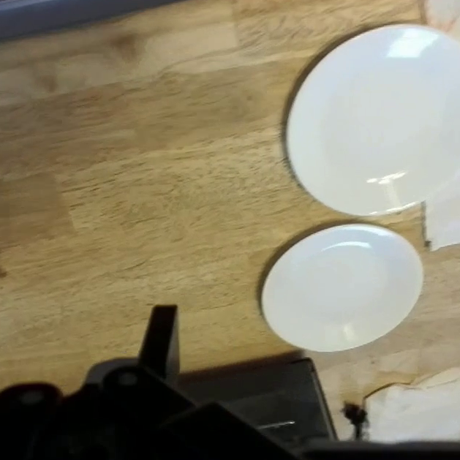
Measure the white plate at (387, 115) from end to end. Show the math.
Actual size ≈ 16.8 cm
Edges: (329, 206), (441, 32)
Size in pixels = √((441 - 329)² + (206 - 32)²) = 207 px
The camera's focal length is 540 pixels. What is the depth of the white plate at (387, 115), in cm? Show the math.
Depth = focal length · actual size / size in pixels = 540 · 16.8 / 207 = 43.8 cm
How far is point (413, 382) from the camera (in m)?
0.69
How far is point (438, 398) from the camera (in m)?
0.71
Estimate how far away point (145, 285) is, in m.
0.55
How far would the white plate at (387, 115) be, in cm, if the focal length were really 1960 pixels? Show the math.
Depth = focal length · actual size / size in pixels = 1960 · 16.8 / 207 = 159.1 cm
